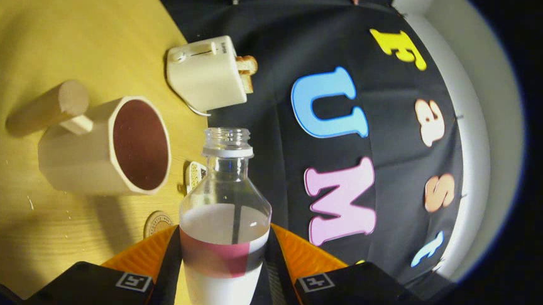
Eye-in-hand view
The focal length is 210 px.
<question>Where along the depth axis is the cream toaster near [207, 73], counting from the camera?
[A] 846mm
[B] 399mm</question>
<answer>[B] 399mm</answer>
<question>please estimate depth for the round tan coaster near [158, 221]
[A] 138mm
[B] 251mm</question>
<answer>[B] 251mm</answer>
<question>Work out how much farther the spot at [286, 96] lies from the camera than the cream cup near [85, 160] does.
[A] 1624mm
[B] 1068mm
[C] 703mm
[D] 2470mm</question>
<answer>[C] 703mm</answer>
<question>Checking: how far is the spot at [237, 34] from my camera right now?
[A] 1679mm
[B] 850mm</question>
<answer>[B] 850mm</answer>
<question>Could you estimate how far the spot at [196, 203] is from the camera?
[A] 350mm
[B] 627mm
[C] 195mm
[D] 109mm</question>
<answer>[D] 109mm</answer>
<question>What depth would a depth sensor at the camera report for the spot at [319, 136]?
[A] 769mm
[B] 2677mm
[C] 4994mm
[D] 1434mm</question>
<answer>[A] 769mm</answer>
<question>How much is the distance from the cream cup near [85, 160] to the cream toaster near [207, 73]?
[A] 569mm
[B] 371mm</question>
<answer>[B] 371mm</answer>
